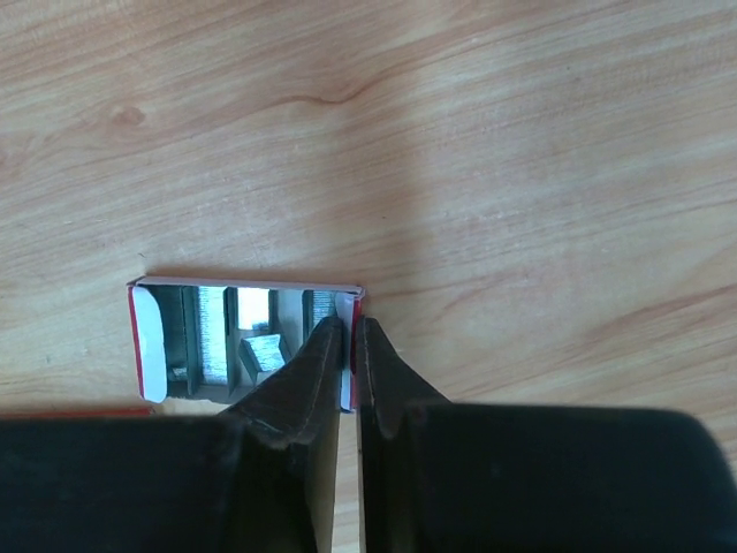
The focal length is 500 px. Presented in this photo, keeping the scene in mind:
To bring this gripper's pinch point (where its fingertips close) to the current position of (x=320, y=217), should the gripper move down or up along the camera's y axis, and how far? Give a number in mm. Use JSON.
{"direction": "up", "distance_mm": 34}

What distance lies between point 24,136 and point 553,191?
152 mm

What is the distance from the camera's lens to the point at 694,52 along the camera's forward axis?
12.6 centimetres

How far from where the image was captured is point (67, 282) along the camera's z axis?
151 millimetres

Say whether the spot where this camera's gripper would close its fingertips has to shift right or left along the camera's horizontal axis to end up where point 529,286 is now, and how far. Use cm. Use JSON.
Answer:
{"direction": "right", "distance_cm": 5.4}

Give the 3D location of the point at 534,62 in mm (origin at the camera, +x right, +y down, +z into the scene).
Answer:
(43, -55, 128)

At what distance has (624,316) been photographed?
148mm

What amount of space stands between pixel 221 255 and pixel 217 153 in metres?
0.030

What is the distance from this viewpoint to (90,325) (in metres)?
0.155

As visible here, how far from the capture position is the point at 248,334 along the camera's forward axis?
14.9cm

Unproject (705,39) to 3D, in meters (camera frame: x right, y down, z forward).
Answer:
(0.084, -0.059, 0.125)

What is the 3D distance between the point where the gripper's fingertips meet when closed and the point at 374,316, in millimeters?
10

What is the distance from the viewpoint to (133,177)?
141 mm

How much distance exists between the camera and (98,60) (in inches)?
5.18

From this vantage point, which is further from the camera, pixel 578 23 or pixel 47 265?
pixel 47 265

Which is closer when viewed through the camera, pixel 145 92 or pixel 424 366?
pixel 145 92

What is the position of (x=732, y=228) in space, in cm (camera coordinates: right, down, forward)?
(10.0, -1.3, 13.9)

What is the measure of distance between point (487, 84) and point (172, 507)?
12.7 cm

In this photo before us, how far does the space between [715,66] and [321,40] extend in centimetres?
10.0

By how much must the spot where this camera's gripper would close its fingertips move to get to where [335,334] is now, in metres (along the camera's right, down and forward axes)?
(-0.002, -0.001, -0.021)

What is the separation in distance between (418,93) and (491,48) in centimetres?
2.1

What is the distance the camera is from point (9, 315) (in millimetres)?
155

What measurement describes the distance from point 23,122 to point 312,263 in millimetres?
93

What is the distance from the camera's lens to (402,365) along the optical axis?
10.5 cm
